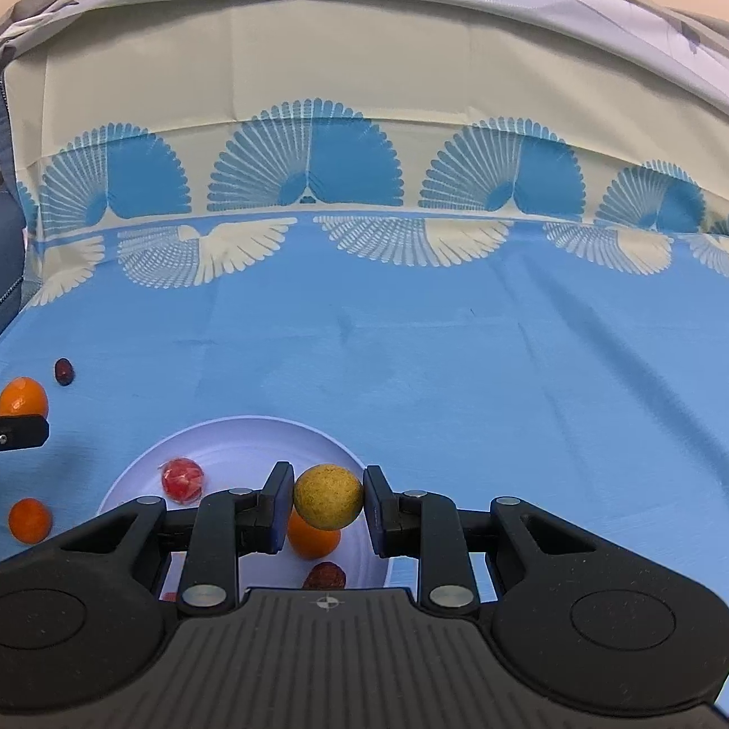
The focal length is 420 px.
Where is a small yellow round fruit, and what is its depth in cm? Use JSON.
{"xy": [327, 497], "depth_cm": 13.0}
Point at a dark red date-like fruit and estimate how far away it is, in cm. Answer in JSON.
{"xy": [327, 575], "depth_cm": 22.5}
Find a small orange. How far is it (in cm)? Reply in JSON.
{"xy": [28, 517], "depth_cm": 25.1}
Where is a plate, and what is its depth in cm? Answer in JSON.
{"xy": [237, 451], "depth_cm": 30.8}
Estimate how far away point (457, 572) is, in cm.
6.4
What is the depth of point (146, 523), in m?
0.080
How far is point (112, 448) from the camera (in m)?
0.331
